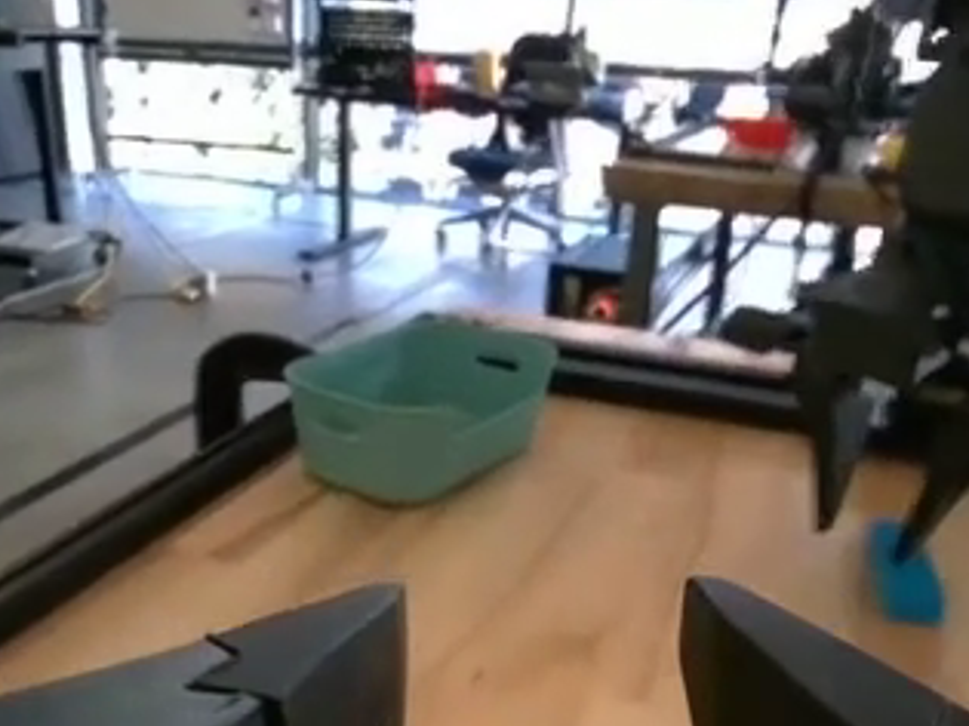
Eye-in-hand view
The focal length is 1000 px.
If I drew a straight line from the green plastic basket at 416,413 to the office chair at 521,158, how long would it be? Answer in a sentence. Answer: The straight-line distance between the green plastic basket at 416,413 and the office chair at 521,158 is 3918 mm.
